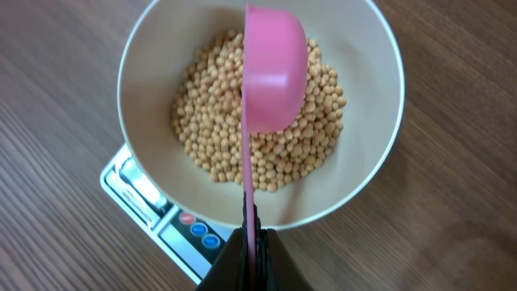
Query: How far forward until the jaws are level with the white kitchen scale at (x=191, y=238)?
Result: 10.1 cm.
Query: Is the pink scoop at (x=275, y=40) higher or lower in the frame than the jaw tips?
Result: Higher.
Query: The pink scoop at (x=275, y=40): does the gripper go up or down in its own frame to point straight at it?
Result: Up.
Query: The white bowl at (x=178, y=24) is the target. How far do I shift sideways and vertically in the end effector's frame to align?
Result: Left by 5.5 cm, then up by 7.2 cm.
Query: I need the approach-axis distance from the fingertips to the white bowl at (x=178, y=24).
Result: 12.9 cm.
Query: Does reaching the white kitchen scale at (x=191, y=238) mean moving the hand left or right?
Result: Left.
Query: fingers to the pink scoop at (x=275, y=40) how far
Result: 7.7 cm.
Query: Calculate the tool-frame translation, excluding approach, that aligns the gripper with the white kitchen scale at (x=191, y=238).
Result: Left by 5.7 cm, then down by 9.8 cm.
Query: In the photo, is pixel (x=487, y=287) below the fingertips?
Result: Yes.
